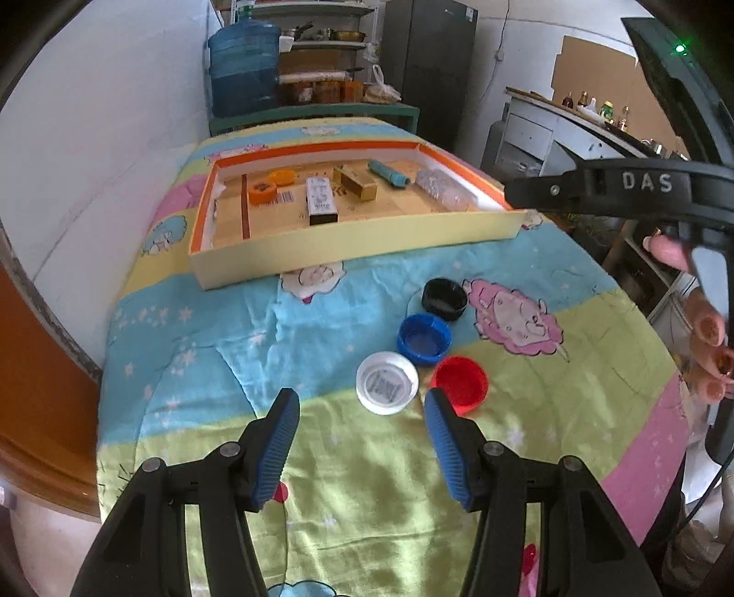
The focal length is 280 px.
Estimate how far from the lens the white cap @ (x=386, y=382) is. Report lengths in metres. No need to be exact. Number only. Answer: 0.14
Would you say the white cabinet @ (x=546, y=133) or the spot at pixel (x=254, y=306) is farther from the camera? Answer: white cabinet @ (x=546, y=133)
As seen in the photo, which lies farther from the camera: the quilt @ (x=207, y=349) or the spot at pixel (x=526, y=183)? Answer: quilt @ (x=207, y=349)
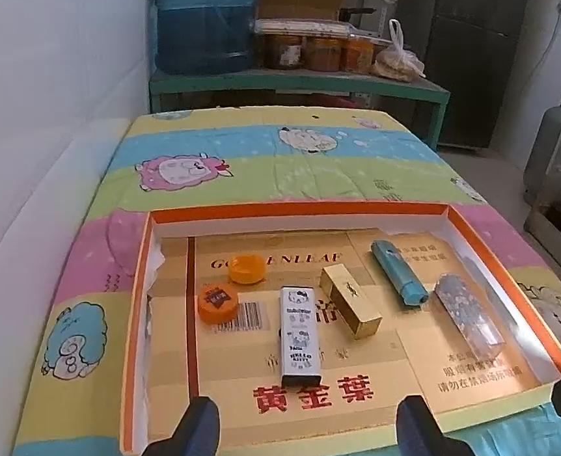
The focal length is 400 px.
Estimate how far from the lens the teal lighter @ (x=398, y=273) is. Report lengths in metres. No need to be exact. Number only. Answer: 0.32
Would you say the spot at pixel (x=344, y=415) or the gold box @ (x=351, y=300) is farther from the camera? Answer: gold box @ (x=351, y=300)
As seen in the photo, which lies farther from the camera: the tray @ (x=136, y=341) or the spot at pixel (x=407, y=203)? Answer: spot at pixel (x=407, y=203)
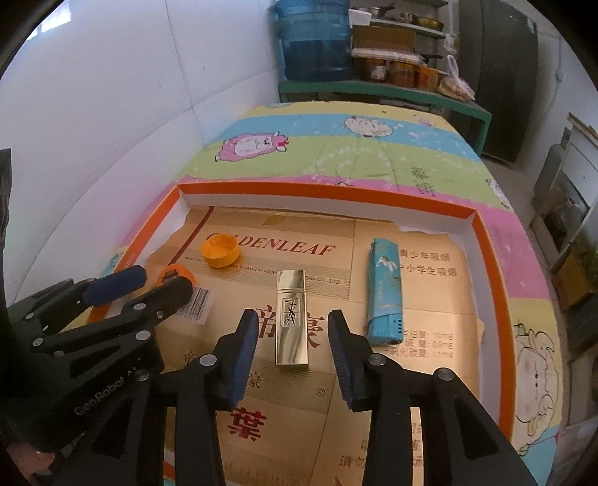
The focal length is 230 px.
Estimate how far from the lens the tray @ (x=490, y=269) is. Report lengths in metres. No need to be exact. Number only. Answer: 0.13
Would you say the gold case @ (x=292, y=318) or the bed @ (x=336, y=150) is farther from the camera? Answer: bed
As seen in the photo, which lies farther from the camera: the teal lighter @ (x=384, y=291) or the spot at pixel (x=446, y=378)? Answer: teal lighter @ (x=384, y=291)
